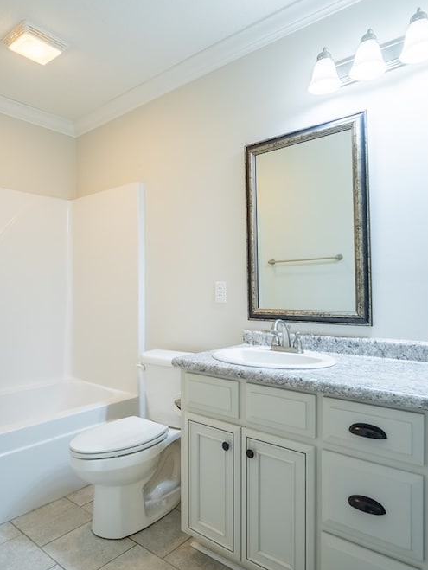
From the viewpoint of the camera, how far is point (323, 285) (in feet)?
5.88

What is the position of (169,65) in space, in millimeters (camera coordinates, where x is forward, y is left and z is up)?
(2333, 275, 1342)

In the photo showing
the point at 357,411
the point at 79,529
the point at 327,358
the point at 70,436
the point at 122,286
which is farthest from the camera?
the point at 122,286

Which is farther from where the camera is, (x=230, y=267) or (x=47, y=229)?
(x=47, y=229)

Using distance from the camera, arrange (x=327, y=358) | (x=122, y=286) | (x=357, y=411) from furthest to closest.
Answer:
(x=122, y=286) > (x=327, y=358) > (x=357, y=411)

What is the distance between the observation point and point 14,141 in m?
2.80

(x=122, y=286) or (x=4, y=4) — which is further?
(x=122, y=286)

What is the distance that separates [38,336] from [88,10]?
2.15m

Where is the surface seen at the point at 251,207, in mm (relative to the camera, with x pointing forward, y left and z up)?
(2019, -194, 409)

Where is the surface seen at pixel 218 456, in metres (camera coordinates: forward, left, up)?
(1.52, -0.02, -0.67)

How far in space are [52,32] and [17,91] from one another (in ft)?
2.44

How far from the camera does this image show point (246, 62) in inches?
82.1

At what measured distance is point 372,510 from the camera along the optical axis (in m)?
1.12

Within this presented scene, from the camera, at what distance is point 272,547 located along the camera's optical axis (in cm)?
135

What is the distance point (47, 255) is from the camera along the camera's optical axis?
9.79 ft

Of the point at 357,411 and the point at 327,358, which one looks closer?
the point at 357,411

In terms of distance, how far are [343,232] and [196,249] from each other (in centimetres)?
90

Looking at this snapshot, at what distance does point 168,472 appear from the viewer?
2.14 metres

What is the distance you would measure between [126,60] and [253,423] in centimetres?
215

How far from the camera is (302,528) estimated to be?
128 cm

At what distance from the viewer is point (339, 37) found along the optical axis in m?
1.76

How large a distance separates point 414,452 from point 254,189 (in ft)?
4.56

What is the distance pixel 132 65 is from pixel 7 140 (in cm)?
114
